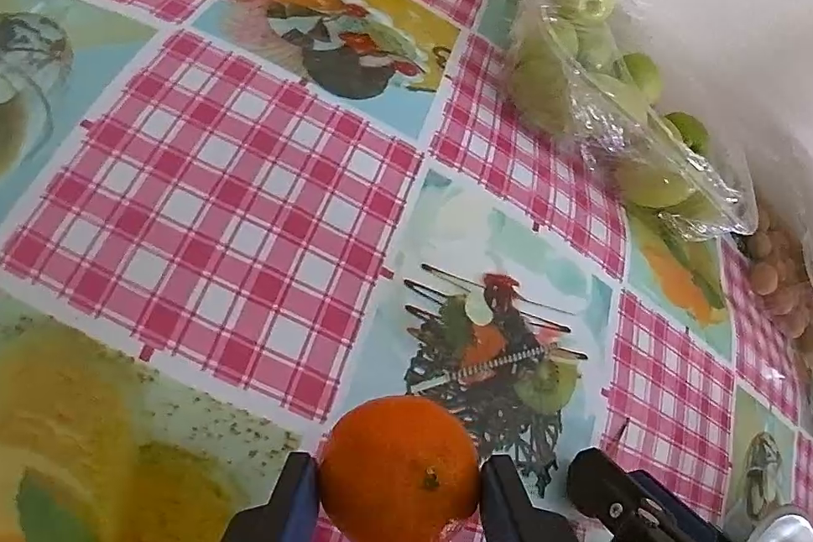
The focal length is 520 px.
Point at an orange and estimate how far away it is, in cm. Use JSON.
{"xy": [400, 461], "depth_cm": 11.2}
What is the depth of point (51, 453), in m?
0.126
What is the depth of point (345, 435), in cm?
11.9
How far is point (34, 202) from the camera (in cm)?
14.1
